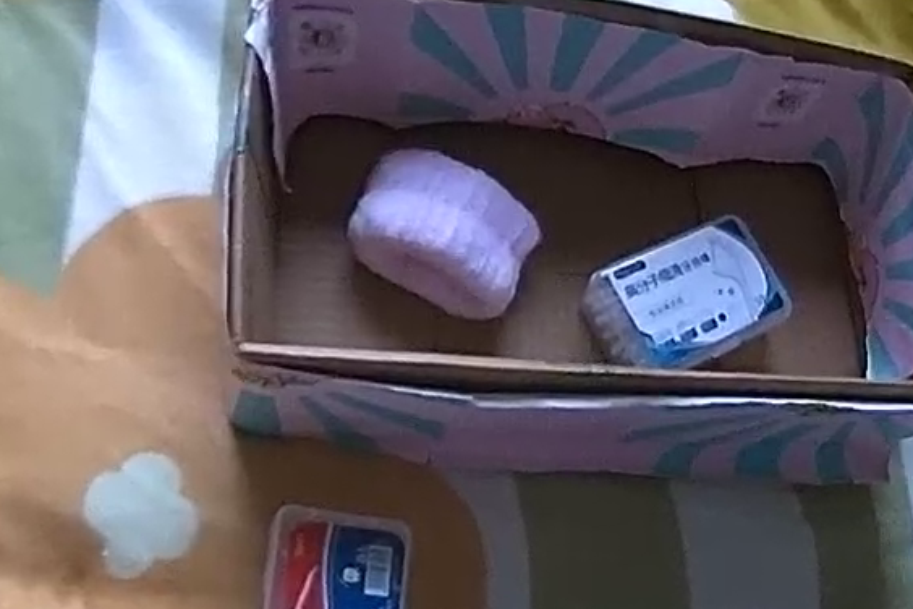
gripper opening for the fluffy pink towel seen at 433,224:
8 cm
